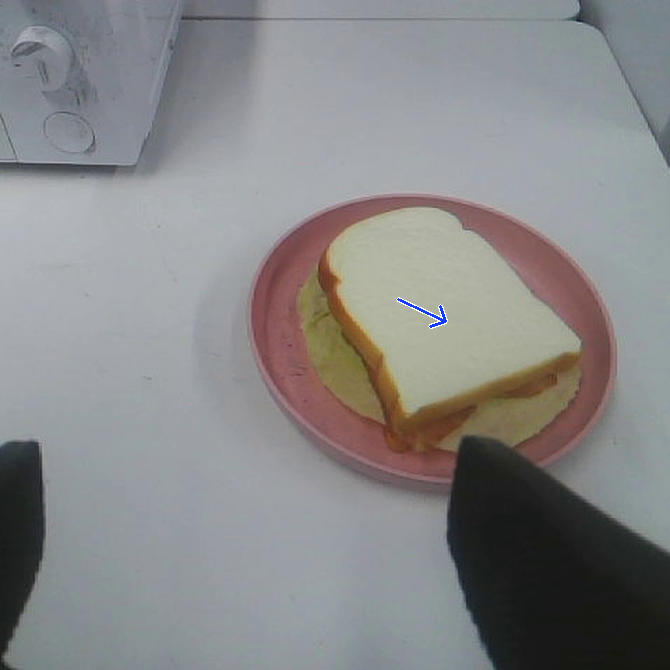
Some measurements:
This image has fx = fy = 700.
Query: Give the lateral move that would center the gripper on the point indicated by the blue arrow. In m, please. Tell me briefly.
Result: About 0.114 m to the right.
